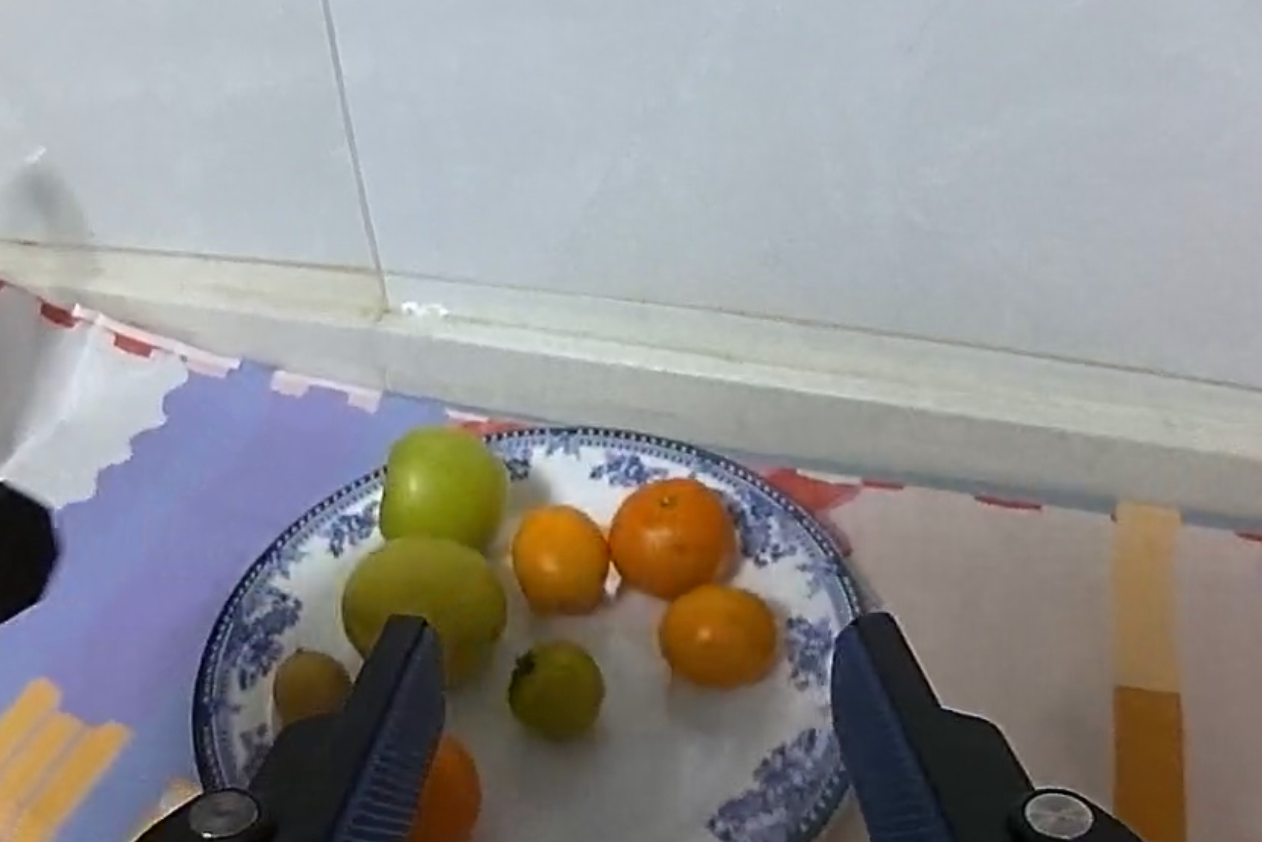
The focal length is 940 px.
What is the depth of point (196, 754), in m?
0.248
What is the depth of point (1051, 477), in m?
0.319
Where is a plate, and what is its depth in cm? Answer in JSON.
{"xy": [621, 841], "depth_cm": 23.6}
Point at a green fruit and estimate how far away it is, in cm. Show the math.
Pixel: (443, 486)
Opposite edges: (385, 479), (506, 492)
Size in the image = √((506 - 385)² + (492 - 479)²) = 122 px
True size ≈ 4.2 cm
Distance from the camera = focal length · true size / size in the image = 940 · 4.2 / 122 = 32.4 cm
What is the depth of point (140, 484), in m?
0.380
